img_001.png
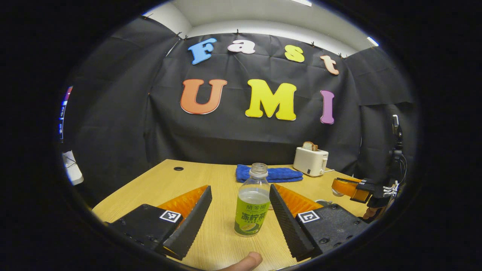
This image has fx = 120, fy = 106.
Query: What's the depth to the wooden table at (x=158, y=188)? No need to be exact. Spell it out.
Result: thirty-one centimetres
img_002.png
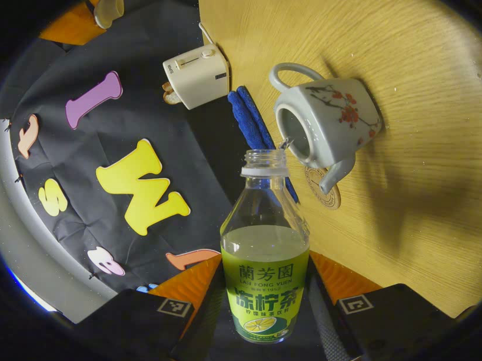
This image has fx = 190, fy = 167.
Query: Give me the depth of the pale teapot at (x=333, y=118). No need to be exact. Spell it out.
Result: nine centimetres
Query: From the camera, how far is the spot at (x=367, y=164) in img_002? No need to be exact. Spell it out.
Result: fifteen centimetres
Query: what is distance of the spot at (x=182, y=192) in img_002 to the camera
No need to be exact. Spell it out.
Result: sixty-four centimetres
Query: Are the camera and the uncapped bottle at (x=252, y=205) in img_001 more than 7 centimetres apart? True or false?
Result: true
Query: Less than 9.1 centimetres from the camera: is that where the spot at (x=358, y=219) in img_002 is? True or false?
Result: false
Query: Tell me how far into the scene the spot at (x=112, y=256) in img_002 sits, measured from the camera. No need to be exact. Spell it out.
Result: seventy-two centimetres
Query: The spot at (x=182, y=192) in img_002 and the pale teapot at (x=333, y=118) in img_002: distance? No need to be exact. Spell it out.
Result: sixty-one centimetres
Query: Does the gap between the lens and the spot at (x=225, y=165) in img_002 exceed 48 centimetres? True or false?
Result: true
